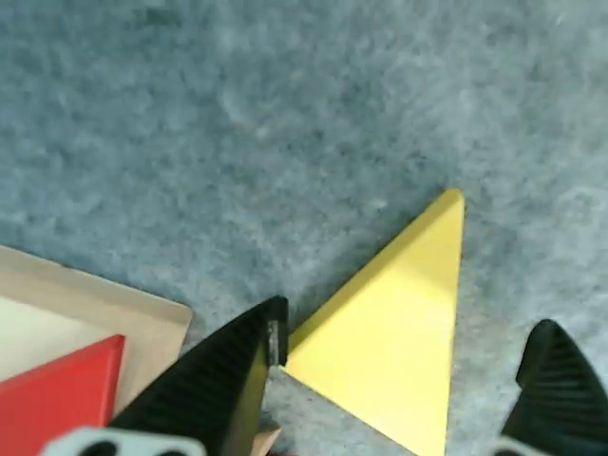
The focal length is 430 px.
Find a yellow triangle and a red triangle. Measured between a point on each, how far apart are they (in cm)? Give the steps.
Yellow triangle: pixel (372, 351), depth: about 11.7 cm
Red triangle: pixel (64, 394), depth: about 12.9 cm
Gap across the image: about 9.3 cm
Depth gap = 12.9 - 11.7 = 1.2 cm
Straight-line distance = sqrt(gap across the image^2 + depth gap^2) = sqrt(9.3^2 + 1.2^2) = 9.4 cm
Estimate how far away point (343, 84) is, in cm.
9.5
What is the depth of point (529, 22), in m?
0.087
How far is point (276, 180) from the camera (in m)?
0.105
